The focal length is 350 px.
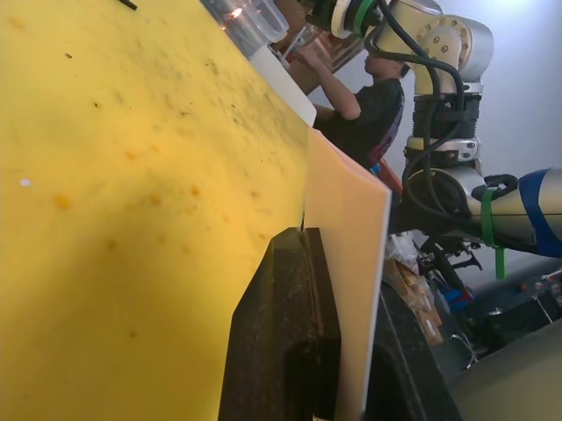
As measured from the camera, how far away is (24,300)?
100 mm

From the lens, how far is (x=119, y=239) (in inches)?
5.45

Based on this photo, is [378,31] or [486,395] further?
[378,31]

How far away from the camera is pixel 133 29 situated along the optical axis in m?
0.232

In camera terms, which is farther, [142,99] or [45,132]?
[142,99]

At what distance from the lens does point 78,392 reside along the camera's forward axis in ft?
0.321

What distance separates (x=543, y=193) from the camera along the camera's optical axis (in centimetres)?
27.4

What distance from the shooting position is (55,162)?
0.133 metres

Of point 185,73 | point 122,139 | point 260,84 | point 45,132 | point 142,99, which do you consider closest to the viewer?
point 45,132

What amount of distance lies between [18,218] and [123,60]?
0.433 feet

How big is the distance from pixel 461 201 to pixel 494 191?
3.0cm

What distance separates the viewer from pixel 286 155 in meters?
0.336

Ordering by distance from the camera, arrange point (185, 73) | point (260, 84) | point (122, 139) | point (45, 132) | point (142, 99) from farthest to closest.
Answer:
1. point (260, 84)
2. point (185, 73)
3. point (142, 99)
4. point (122, 139)
5. point (45, 132)

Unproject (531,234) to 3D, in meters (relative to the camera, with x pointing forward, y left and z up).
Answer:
(0.282, -0.205, -0.018)

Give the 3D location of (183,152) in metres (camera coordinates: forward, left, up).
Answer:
(0.204, 0.058, 0.035)

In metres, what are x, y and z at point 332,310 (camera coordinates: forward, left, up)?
(0.061, -0.009, -0.017)

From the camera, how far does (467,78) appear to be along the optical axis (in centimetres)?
32.4

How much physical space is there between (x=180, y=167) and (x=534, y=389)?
216mm

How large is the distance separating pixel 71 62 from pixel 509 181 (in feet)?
1.164

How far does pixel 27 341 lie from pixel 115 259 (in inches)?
1.62

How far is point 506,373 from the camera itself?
7.34 inches

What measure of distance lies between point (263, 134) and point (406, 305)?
26.8cm

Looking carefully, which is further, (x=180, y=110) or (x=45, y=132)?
(x=180, y=110)
